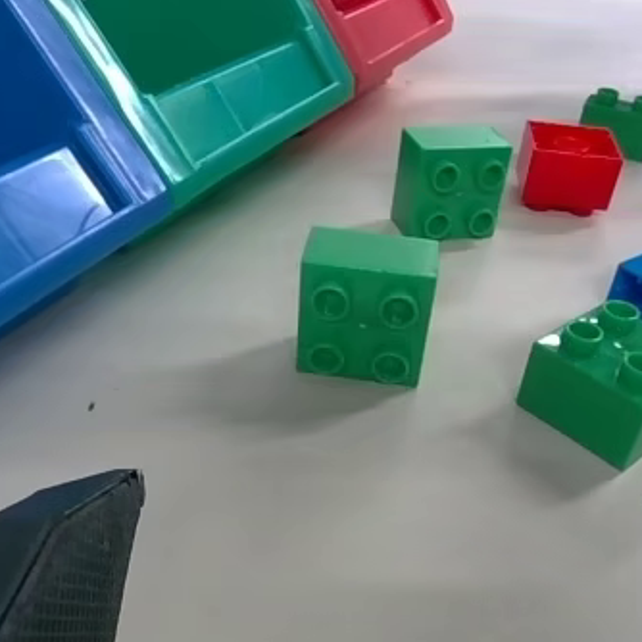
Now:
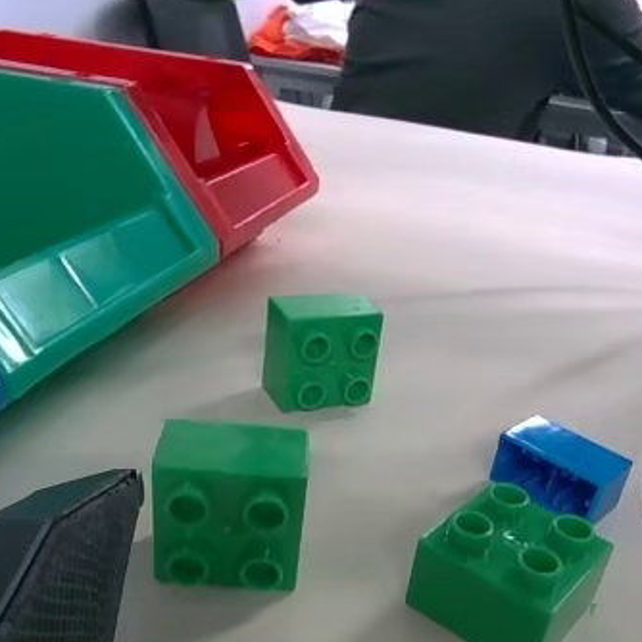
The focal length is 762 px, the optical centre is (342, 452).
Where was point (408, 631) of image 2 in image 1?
[515, 425]
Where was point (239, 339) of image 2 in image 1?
[370, 174]
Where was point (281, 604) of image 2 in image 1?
[405, 396]
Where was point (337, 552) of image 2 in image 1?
[456, 359]
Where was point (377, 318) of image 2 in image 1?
[506, 151]
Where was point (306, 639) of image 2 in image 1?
[425, 424]
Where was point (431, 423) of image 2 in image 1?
[552, 256]
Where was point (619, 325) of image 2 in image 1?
out of view
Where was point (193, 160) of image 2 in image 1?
out of view
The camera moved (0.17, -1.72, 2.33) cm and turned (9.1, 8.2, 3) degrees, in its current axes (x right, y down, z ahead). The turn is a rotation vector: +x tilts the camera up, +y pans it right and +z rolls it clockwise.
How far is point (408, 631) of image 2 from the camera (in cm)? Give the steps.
Match in image 1: (515, 425)
Lens distortion: small
With the camera's turn undone = (515, 425) rotated by (-9.1, -8.2, -3) degrees = (405, 540)
Disparity in y = 540 - 631 = -91 px
Pixels from centre = 540 - 452 = 88 px
Depth = (focal length × move down - pixels from centre × move ahead) / disparity = (762 × (-1.72) - 88 × 2.33) / (-91) = (-1310.64 - 205.04) / (-91) = -1515.68 / (-91) = 16.7 cm
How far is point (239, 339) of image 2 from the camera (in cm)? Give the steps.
Match in image 1: (370, 174)
Lens distortion: small
With the camera's turn undone = (370, 174) rotated by (-9.1, -8.2, -3) degrees = (251, 305)
Disparity in y = 305 - 339 = -34 px
Pixels from centre = 305 - 452 = -147 px
Depth = (focal length × move down - pixels from centre × move ahead) / disparity = (762 × (-1.72) - (-147) × 2.33) / (-34) = (-1310.64 - (-342.51)) / (-34) = -968.13 / (-34) = 28.5 cm
